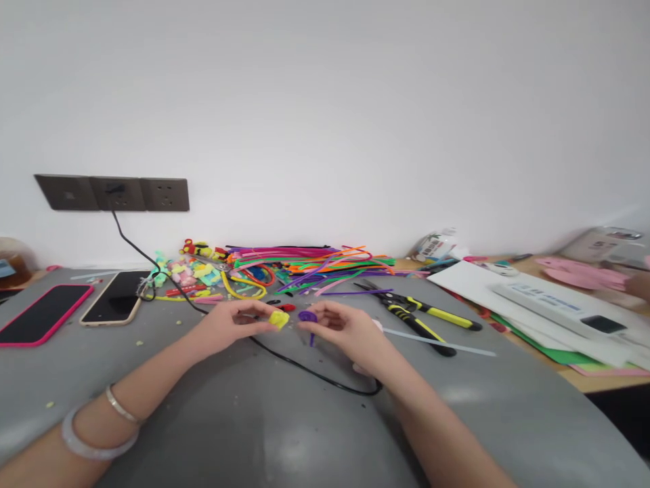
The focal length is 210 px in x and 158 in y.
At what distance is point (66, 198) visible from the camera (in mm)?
238

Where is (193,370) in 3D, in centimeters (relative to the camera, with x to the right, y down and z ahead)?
(-16.6, 22.6, 23.9)

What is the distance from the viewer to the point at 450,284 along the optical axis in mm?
629

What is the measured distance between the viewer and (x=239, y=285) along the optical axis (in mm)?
416

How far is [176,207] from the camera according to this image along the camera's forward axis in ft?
1.146

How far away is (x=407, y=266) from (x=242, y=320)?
1.836 ft

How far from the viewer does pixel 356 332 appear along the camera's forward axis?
0.279 meters

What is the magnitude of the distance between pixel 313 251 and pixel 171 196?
1.157 ft

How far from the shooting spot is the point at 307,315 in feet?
0.998

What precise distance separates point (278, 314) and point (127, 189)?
0.385 meters

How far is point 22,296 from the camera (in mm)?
216

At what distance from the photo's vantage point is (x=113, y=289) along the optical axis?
0.441 metres

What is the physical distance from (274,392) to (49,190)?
0.547 m

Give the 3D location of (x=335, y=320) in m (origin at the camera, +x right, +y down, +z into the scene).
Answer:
(0.012, 0.145, 0.329)

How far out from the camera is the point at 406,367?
26.5cm

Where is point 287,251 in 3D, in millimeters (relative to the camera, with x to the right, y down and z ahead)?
(-82, 22, 478)

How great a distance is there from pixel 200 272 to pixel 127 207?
0.738 ft
